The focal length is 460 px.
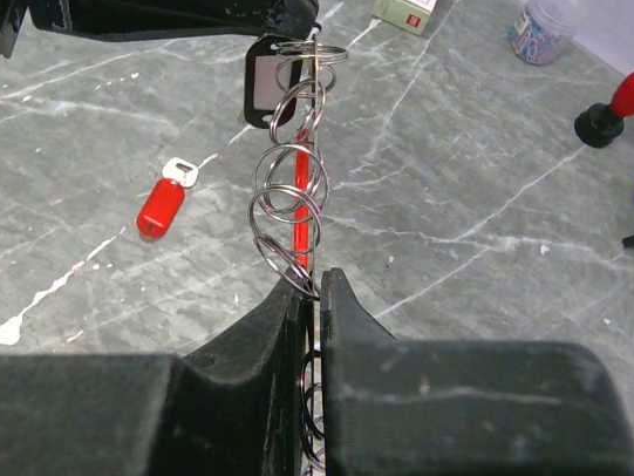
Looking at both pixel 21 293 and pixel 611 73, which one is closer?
pixel 21 293

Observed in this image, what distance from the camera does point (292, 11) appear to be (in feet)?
0.510

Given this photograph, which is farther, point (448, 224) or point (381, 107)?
point (381, 107)

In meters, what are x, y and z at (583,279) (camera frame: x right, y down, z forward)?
(0.229, 0.036, 0.387)

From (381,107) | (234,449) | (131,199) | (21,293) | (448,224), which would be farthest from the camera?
(381,107)

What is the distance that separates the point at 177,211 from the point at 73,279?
0.273 feet

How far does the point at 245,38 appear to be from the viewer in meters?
0.422

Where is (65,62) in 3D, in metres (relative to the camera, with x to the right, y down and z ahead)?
(-0.208, -0.145, 0.381)

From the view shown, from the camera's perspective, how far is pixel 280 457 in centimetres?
6.7

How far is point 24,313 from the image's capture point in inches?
12.10

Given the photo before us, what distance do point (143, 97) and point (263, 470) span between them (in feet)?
1.235

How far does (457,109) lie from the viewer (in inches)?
17.05

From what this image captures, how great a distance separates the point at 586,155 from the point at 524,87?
0.093m

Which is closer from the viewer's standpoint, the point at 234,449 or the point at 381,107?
the point at 234,449

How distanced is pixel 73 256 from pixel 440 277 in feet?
0.889

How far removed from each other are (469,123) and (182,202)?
0.271 m

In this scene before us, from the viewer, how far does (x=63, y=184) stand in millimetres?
343

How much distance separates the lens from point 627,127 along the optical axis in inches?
18.25

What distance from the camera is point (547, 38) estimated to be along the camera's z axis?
446mm

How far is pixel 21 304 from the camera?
0.309 m

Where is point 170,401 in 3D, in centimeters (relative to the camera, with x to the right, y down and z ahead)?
(-1.0, 1.1, 3.3)

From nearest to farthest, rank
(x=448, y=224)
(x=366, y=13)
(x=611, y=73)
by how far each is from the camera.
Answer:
(x=448, y=224), (x=366, y=13), (x=611, y=73)

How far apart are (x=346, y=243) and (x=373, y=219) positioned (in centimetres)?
3.2
